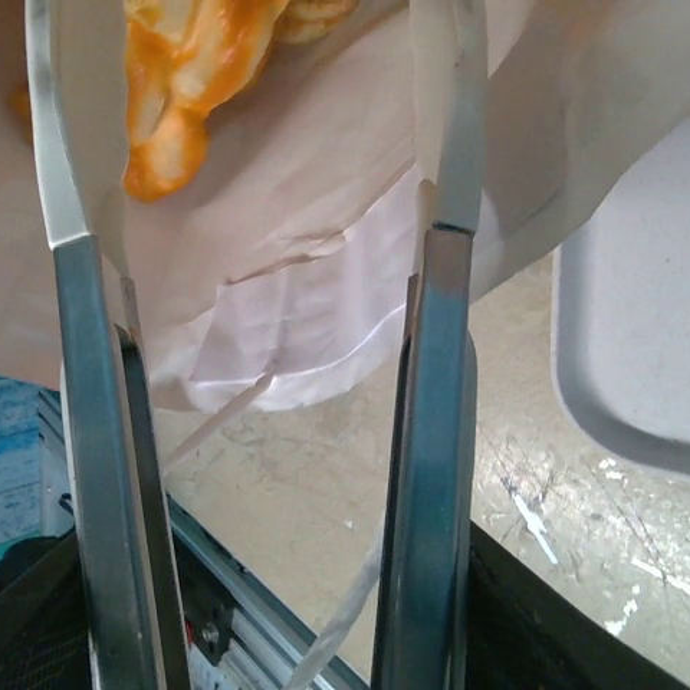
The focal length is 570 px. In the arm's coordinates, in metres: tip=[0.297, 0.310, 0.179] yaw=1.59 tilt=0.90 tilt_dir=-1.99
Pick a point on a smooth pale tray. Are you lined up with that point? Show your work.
Smooth pale tray: pixel (656, 329)
Spot straight below the gripper: (623, 385)
Error right in the picture ≈ 0.008 m
Error up in the picture ≈ 0.021 m
Picture right, in the arm's axes = (cos(yaw), sin(yaw)) = (cos(1.59), sin(1.59)) = (-0.019, 1.000)
Picture up, in the arm's axes = (-sin(yaw), cos(yaw)) = (-1.000, -0.019)
Move = error right * picture right + error up * picture up = 0.008 * (-0.019, 1.000) + 0.021 * (-1.000, -0.019) = (-0.021, 0.008) m
Target = tip + move = (0.297, 0.310) + (-0.021, 0.008) = (0.276, 0.318) m
Distance to move = sqrt((-0.021)^2 + 0.008^2) = 0.022 m
Lined up (within 0.02 m)? 0.022 >= 0.02, so no
